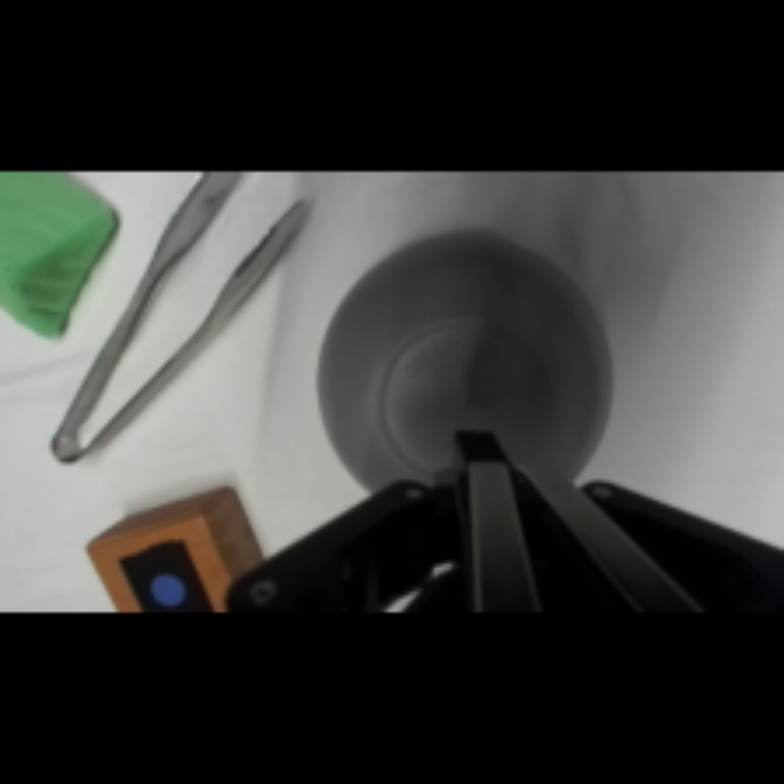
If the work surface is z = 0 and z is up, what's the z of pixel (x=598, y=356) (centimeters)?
5.0
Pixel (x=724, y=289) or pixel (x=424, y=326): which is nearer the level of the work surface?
pixel (x=724, y=289)
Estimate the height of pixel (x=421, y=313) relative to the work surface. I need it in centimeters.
5.0
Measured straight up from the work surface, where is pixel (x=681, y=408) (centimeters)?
0.0
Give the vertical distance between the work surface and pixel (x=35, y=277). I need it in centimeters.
3.4
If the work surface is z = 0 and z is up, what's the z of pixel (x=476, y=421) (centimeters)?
5.7
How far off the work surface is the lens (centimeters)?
25.8
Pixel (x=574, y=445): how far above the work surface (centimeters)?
5.3
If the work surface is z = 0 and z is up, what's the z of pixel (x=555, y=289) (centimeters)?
4.7
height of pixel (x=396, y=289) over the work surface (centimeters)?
4.4
